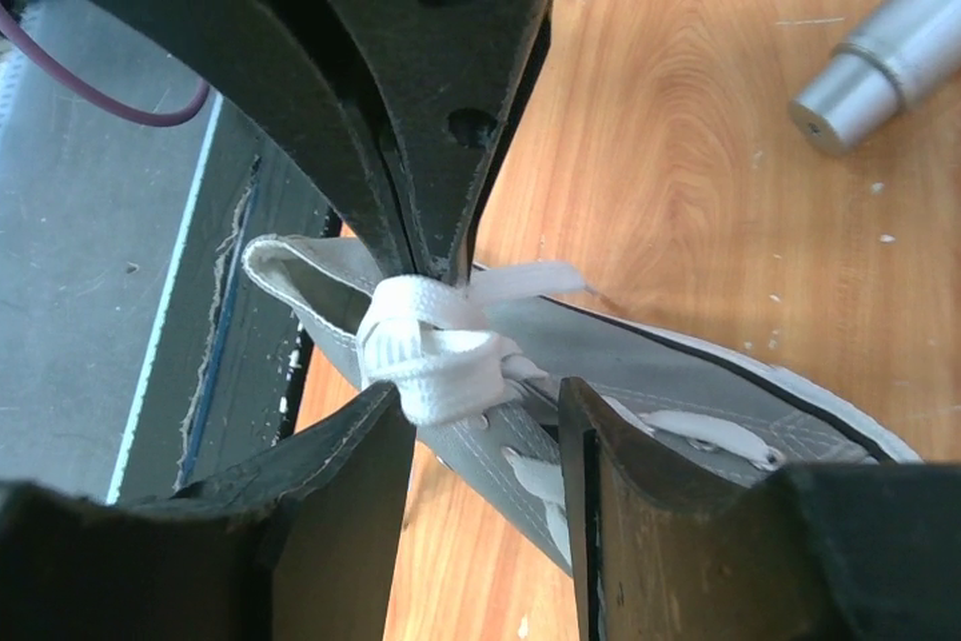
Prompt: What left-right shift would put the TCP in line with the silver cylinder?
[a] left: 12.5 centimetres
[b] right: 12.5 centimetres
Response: [b] right: 12.5 centimetres

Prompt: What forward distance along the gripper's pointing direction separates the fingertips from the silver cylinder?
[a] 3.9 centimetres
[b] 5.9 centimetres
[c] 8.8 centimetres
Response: [c] 8.8 centimetres

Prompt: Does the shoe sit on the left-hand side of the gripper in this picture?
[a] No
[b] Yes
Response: [a] No

